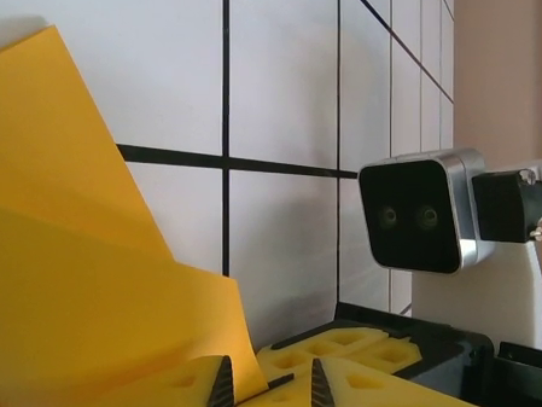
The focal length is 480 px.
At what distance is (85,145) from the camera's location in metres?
0.102

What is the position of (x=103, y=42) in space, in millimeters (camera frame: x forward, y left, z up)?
(107, 38, 36)

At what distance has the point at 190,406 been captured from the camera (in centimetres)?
7.1

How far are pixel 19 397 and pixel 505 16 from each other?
700mm

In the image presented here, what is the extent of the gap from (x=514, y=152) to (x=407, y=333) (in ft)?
1.787

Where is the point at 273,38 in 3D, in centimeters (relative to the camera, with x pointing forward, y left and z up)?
(17.8, -0.1, 6.2)

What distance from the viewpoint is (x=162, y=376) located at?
8.1 centimetres

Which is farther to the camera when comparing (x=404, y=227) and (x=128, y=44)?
(x=404, y=227)

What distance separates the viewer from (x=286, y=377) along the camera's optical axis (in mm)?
134

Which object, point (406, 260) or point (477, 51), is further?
point (477, 51)

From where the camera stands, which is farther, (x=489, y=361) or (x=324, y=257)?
(x=324, y=257)

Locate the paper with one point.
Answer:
(28, 275)

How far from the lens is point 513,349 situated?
158 millimetres

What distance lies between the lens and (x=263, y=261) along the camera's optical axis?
173 mm

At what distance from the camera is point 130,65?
0.377 feet

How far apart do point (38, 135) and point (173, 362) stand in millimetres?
55

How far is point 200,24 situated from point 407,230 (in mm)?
100

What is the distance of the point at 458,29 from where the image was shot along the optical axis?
25.29 inches
